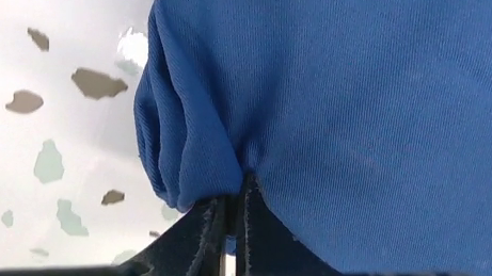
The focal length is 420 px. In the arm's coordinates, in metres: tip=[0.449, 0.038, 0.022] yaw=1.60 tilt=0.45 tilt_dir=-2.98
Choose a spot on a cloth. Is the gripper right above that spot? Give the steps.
Cloth: pixel (374, 19)
Where the gripper would land: (239, 172)
Error right in the picture ≈ 0.043 m
Error up in the picture ≈ 0.057 m
Picture right, in the arm's axes = (cos(yaw), sin(yaw)) = (cos(1.60), sin(1.60)) = (-0.029, 1.000)
Picture up, in the arm's axes = (-sin(yaw), cos(yaw)) = (-1.000, -0.029)
Move = error right × picture right + error up × picture up = 0.043 × (-0.029, 1.000) + 0.057 × (-1.000, -0.029) = (-0.058, 0.041) m
Goal = tip + move = (0.449, 0.038) + (-0.058, 0.041) = (0.391, 0.079) m
Length of the move = √((-0.058)² + 0.041²) = 0.071 m
Lined up (within 0.02 m)? 0.071 ≥ 0.02, so no
